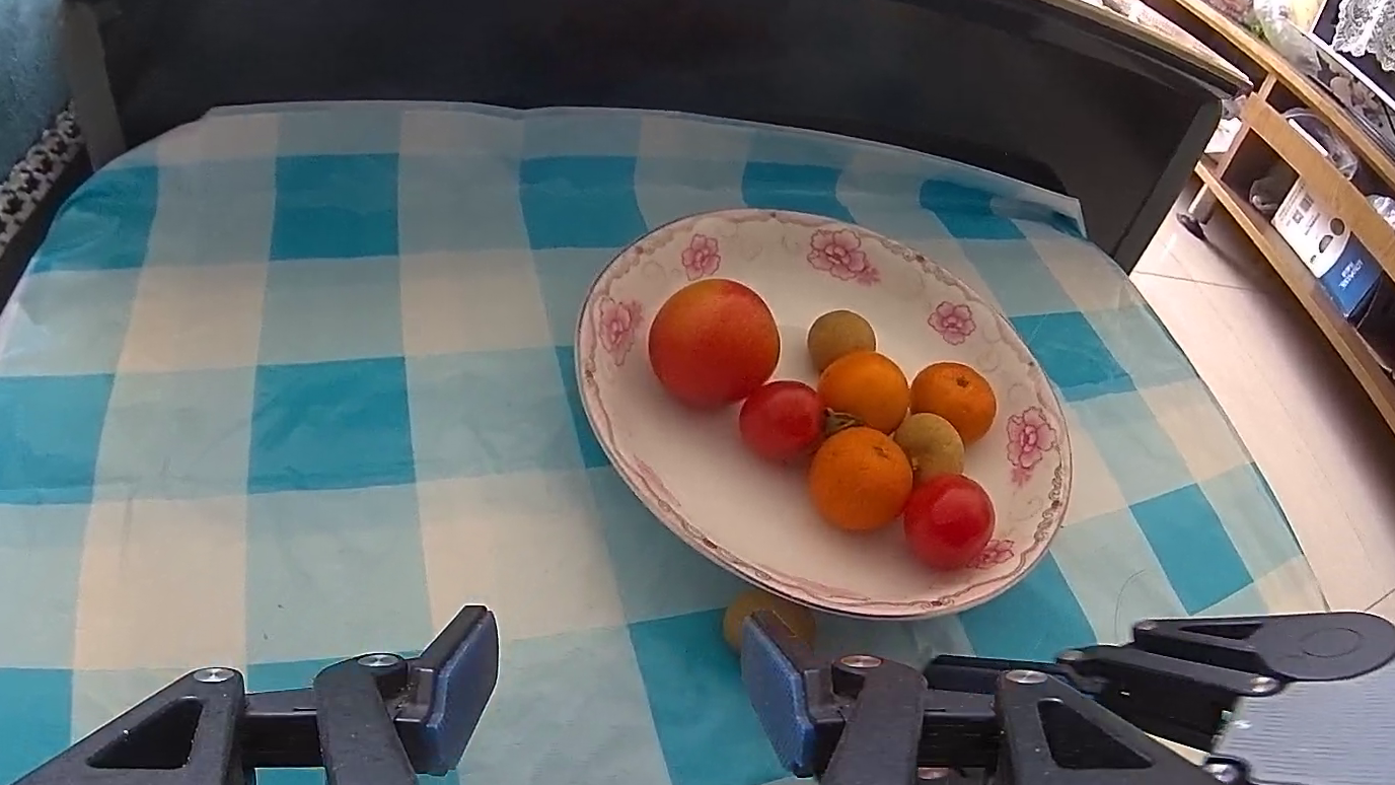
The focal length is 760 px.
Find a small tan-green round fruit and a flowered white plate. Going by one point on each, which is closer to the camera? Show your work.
Small tan-green round fruit: at (837, 331), depth ≈ 27.2 cm
Flowered white plate: at (747, 514), depth ≈ 24.1 cm
Comparison: 24.1 < 27.2
Closer to the camera: flowered white plate
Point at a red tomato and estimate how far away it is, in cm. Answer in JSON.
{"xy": [950, 518], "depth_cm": 21.2}
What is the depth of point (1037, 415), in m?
0.259
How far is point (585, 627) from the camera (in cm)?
21.8
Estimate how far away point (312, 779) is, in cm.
17.3
